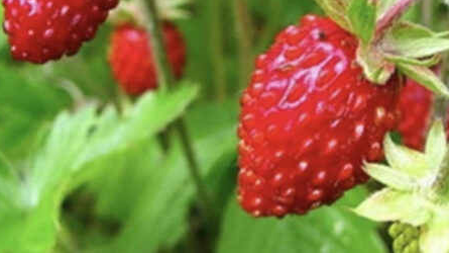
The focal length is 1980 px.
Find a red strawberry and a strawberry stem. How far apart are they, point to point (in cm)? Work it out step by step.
Red strawberry: pixel (309, 120), depth ≈ 18.8 cm
Strawberry stem: pixel (170, 80), depth ≈ 25.5 cm
Difference across the image ≈ 1.5 cm
Depth difference = 25.5 − 18.8 = 6.7 cm
Distance = √(difference across the image² + depth difference²) = √(1.5² + 6.7²) = 6.9 cm
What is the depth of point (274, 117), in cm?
19.0
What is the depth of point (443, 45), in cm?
18.6
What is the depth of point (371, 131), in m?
0.189
